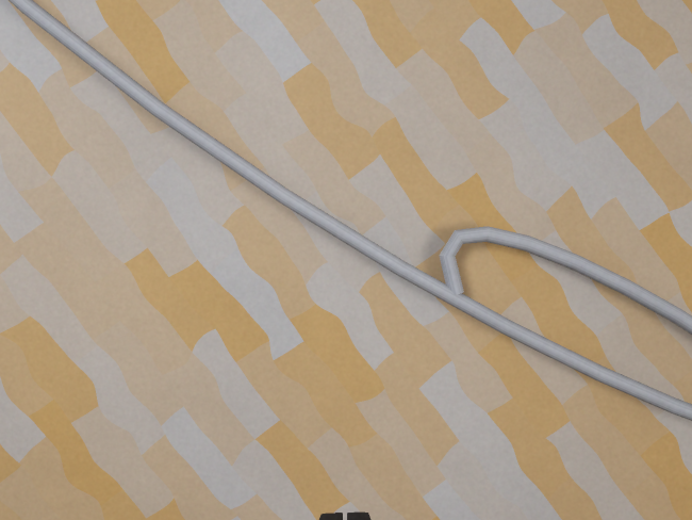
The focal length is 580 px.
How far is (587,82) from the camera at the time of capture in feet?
0.783

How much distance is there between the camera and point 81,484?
244 millimetres

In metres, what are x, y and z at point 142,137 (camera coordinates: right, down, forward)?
(-0.083, -0.049, 0.237)

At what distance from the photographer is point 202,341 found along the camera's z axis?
24.2cm

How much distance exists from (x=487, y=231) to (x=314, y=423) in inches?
4.18

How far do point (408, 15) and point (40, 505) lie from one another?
0.825ft

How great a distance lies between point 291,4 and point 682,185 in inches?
7.01

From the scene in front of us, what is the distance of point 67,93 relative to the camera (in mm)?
236

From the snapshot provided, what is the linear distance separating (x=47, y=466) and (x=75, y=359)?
4.6 centimetres

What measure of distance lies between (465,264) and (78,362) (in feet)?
0.539

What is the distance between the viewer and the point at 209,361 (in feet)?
0.795

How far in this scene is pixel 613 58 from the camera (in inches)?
9.38

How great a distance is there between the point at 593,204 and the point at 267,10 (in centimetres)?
15.5

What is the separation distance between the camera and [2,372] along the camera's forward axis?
241mm

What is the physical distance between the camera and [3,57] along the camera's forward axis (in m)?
0.234

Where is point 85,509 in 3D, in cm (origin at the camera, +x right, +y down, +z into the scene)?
(-10.8, 10.3, 24.5)

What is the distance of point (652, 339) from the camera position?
9.63 inches

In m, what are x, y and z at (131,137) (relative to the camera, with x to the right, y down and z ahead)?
(-0.087, -0.049, 0.237)
